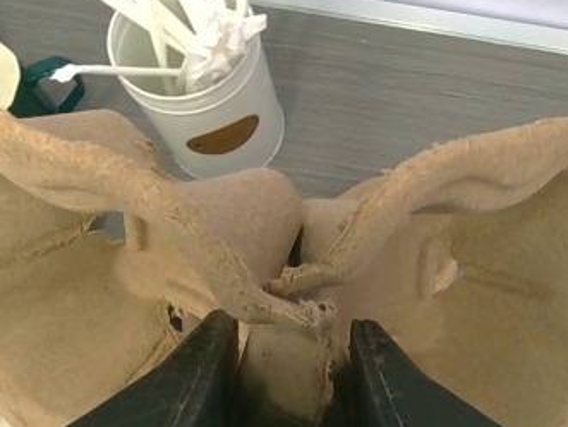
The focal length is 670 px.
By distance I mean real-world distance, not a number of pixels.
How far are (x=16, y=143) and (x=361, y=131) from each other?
1.669ft

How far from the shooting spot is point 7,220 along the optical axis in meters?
0.16

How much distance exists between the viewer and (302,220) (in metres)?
0.15

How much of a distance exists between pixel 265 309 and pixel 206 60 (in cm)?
33.1

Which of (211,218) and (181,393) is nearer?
(181,393)

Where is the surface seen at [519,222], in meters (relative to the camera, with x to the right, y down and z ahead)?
(0.058, 0.002, 0.163)

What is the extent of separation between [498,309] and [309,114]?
17.94 inches

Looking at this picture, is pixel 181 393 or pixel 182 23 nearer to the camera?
pixel 181 393

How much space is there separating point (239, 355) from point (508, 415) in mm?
82

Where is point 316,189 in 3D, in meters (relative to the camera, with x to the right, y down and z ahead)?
(0.029, -0.020, 0.590)

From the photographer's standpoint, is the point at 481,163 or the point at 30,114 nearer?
the point at 481,163

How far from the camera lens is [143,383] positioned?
0.329 feet

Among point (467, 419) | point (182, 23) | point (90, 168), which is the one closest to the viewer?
point (467, 419)

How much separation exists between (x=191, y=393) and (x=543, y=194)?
100 mm

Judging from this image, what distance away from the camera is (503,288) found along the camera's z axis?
173mm

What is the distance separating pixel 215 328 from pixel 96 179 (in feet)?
0.13

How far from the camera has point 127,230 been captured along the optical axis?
0.17 meters

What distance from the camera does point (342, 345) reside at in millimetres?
125

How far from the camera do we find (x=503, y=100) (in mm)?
594

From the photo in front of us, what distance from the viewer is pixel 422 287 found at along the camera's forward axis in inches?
7.13

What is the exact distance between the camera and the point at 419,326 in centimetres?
18.1

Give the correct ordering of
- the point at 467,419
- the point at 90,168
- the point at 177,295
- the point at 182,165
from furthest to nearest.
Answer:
the point at 182,165 > the point at 177,295 > the point at 90,168 > the point at 467,419

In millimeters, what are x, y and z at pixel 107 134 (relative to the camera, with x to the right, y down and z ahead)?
(-37, -16, 143)
